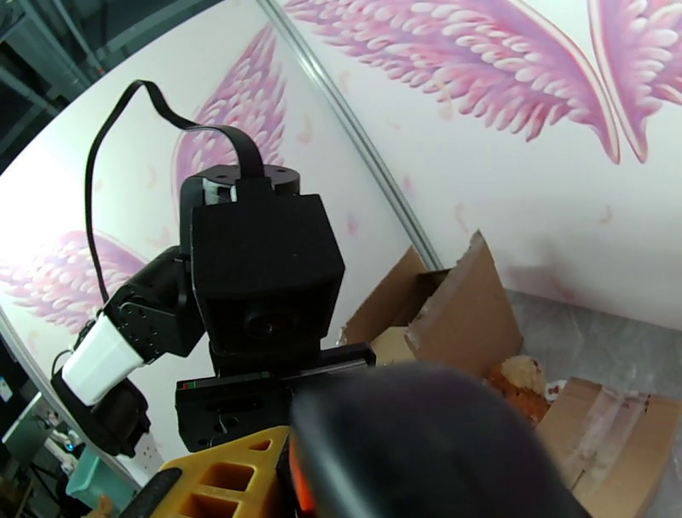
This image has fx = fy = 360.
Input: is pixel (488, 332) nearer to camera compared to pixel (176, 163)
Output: Yep.
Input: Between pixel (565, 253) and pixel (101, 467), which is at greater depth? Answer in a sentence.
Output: Measured from the camera, the farther of pixel (565, 253) and pixel (101, 467) is pixel (101, 467).
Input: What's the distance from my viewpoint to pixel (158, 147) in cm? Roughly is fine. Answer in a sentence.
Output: The distance from the camera to pixel (158, 147) comes out to 69 cm.
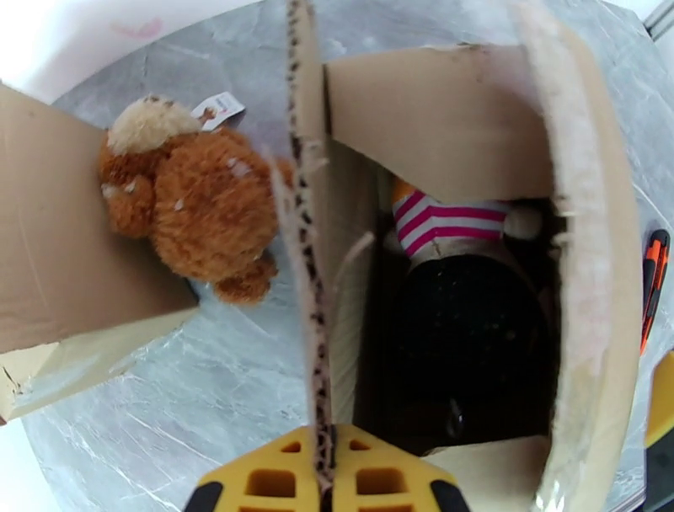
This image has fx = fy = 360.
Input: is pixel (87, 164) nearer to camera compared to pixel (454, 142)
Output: Nope.
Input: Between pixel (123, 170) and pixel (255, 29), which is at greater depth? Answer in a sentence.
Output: Measured from the camera, the farther of pixel (123, 170) and pixel (255, 29) is pixel (255, 29).
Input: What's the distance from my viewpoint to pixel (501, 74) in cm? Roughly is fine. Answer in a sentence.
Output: The distance from the camera to pixel (501, 74) comes out to 11 cm.
